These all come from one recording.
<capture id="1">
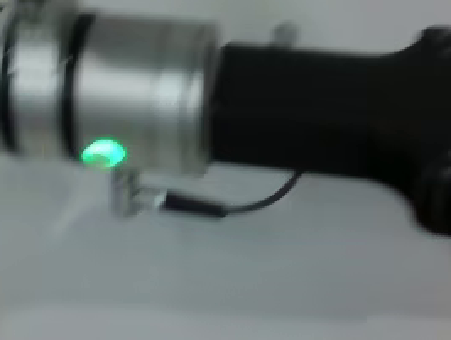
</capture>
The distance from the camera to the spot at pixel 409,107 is 35 centimeters.
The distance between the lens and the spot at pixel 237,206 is 47 centimeters.
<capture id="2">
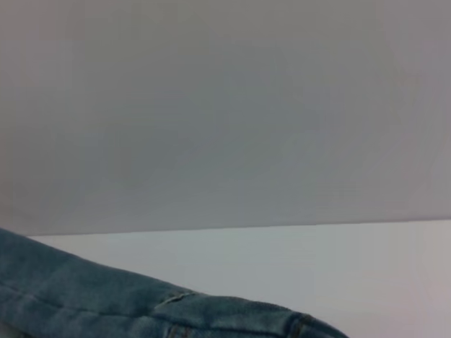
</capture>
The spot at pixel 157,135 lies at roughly 42 centimeters from the camera.
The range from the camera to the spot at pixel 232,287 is 35 centimeters.
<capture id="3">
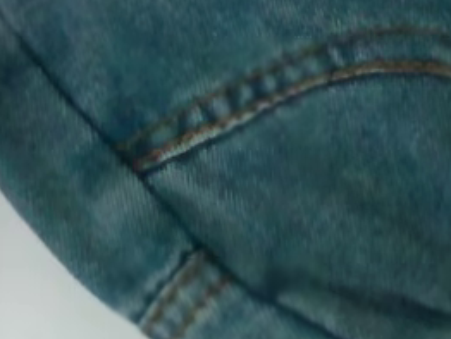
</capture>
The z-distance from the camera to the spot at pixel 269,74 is 24 centimeters.
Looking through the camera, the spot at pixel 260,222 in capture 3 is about 23 centimeters away.
